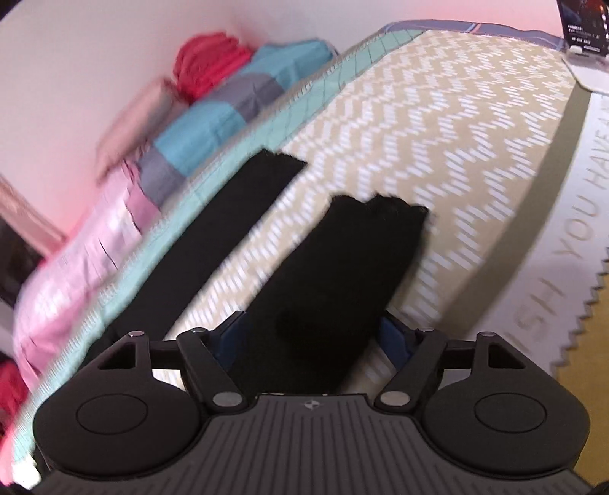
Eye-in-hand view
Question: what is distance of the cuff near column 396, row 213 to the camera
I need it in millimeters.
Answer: 179 millimeters.

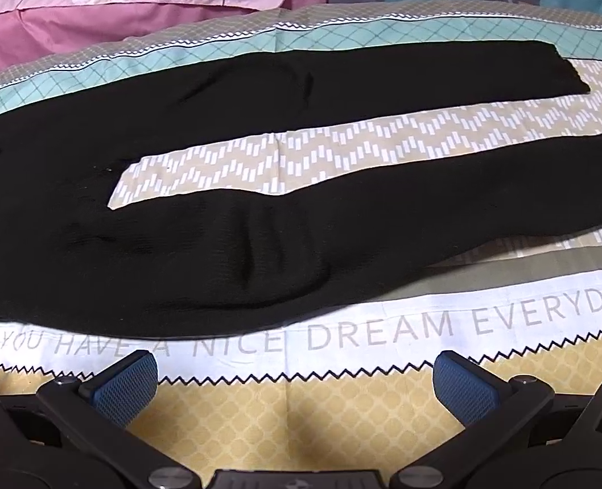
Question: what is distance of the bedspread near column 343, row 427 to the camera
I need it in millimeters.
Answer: 233 millimeters.

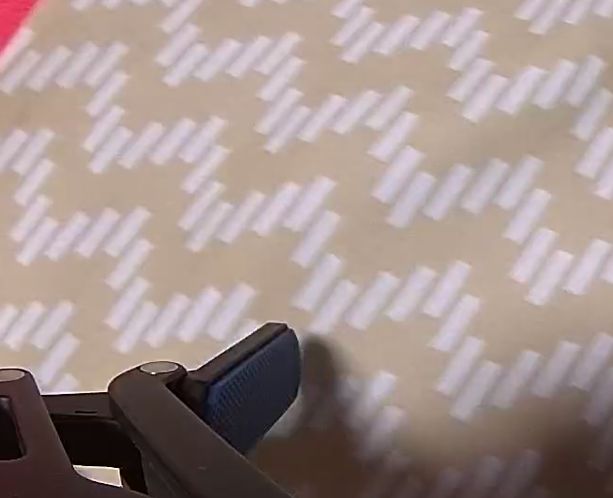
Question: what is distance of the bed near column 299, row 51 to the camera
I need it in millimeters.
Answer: 206 millimeters.

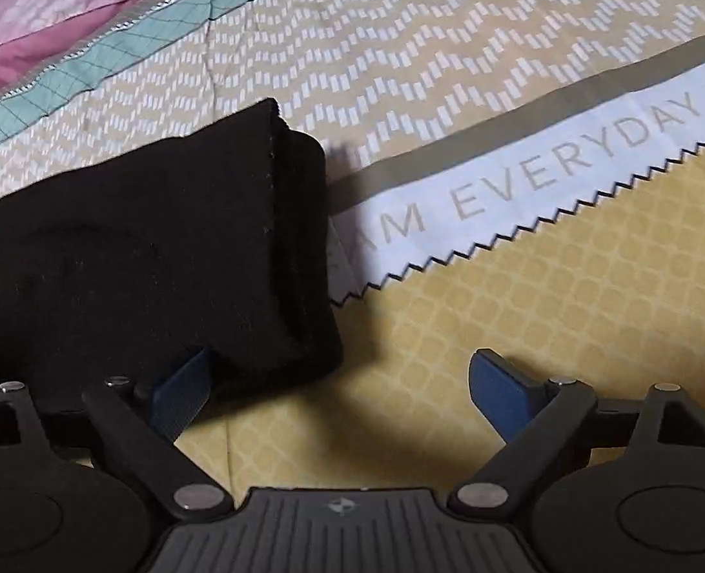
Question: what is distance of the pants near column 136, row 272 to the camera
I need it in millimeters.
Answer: 201 millimeters.

